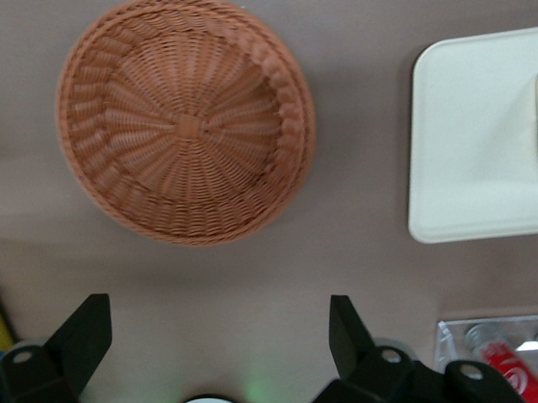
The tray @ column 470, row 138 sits 426 mm from the gripper's fingertips.
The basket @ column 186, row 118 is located 331 mm from the end effector's fingertips.
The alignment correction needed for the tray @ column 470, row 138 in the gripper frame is 287 mm right and 55 mm up.
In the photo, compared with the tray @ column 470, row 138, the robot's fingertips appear lower.
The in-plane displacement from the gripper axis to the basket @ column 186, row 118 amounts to 66 mm left and 78 mm up.
